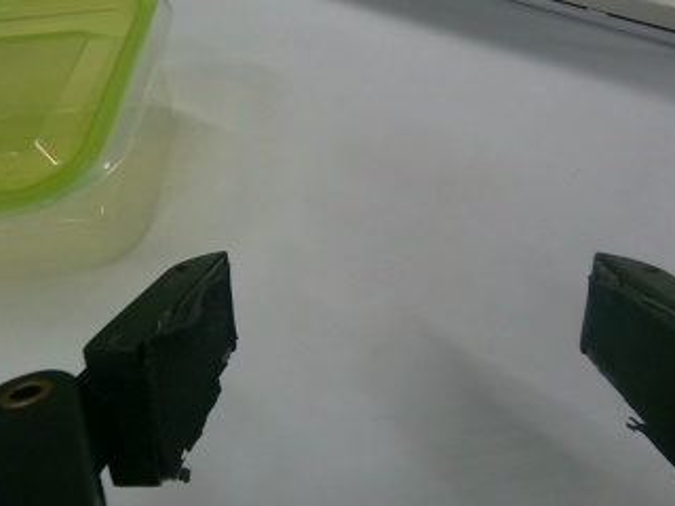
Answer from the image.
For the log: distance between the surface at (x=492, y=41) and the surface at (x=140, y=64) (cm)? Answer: Just about 15.2cm.
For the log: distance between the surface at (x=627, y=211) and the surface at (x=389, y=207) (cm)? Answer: Just about 8.3cm.
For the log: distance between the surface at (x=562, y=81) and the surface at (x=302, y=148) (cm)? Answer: Just about 11.5cm.
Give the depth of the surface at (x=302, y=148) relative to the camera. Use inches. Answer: It's 7.4in away.
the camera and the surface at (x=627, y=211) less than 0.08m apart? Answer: No.
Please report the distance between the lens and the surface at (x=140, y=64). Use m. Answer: Maybe 0.164m.
